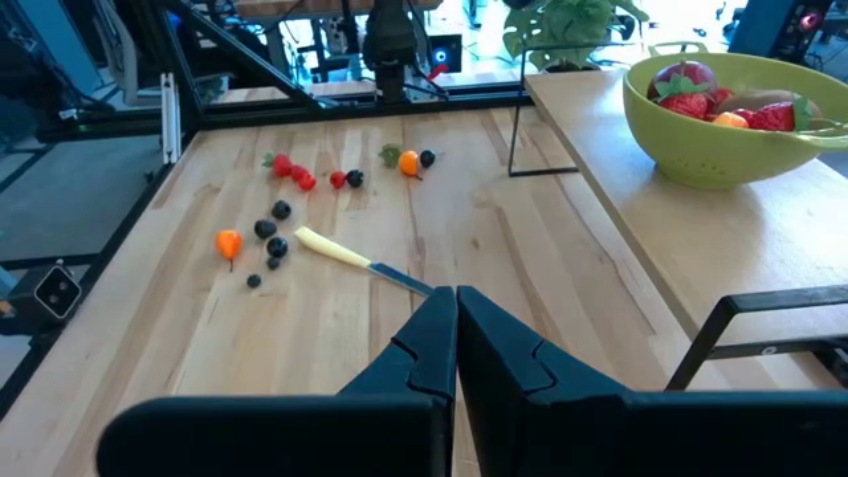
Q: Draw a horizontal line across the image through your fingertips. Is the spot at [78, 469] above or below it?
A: below
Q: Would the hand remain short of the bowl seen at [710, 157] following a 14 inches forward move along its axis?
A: no
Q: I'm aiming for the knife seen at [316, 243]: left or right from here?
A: left
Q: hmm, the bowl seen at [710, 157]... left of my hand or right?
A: right
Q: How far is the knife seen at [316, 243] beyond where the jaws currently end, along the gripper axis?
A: 38.1 centimetres
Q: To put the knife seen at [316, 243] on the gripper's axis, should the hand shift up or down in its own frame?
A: down
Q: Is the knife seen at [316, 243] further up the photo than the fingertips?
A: yes
